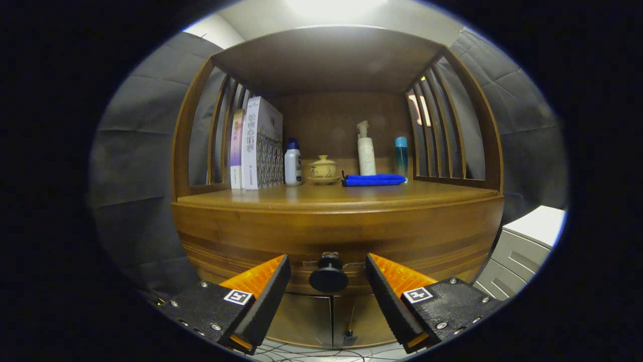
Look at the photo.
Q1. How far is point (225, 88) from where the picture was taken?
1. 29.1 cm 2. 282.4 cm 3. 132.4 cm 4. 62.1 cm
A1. 1

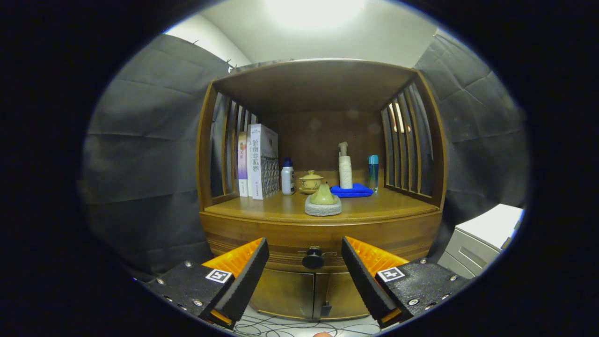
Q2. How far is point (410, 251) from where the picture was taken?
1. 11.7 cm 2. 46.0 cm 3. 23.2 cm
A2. 3

